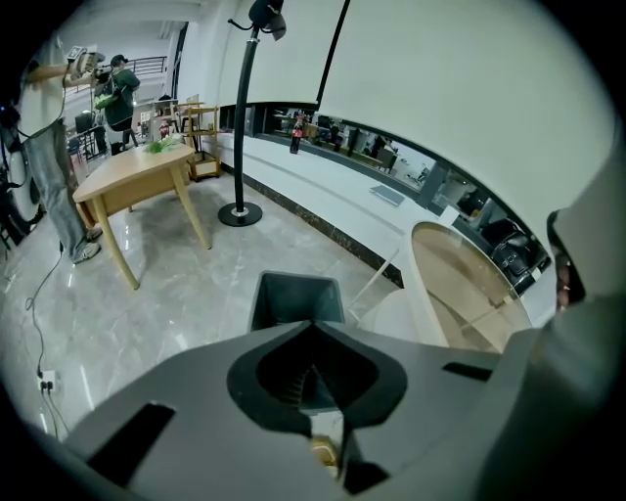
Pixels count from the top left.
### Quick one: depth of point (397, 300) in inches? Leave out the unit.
18.0

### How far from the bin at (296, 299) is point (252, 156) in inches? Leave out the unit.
48.6

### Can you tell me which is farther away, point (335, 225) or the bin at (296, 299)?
point (335, 225)

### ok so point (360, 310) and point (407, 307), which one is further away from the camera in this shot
point (360, 310)

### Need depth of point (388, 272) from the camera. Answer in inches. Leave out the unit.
31.1

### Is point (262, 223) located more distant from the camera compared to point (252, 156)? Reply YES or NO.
NO.

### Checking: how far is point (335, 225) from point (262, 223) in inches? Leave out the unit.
18.1

